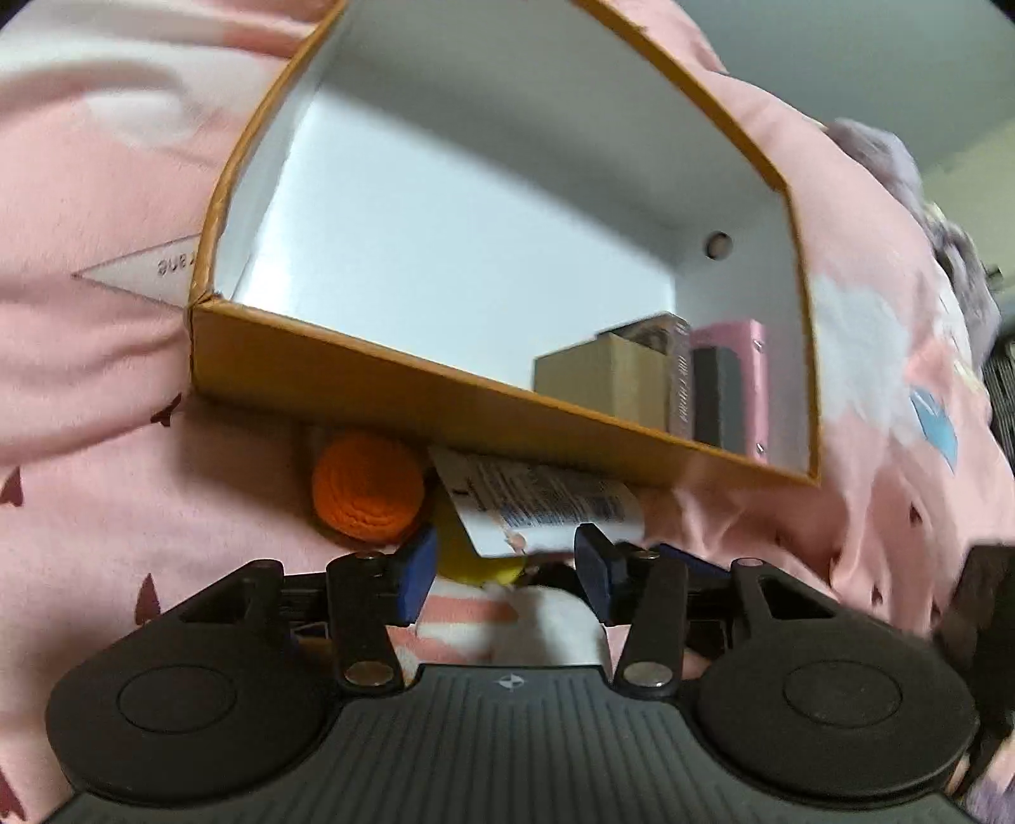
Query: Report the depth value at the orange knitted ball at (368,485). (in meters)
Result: 0.159 m or so.
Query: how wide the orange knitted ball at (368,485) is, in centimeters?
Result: Approximately 4.1 cm.
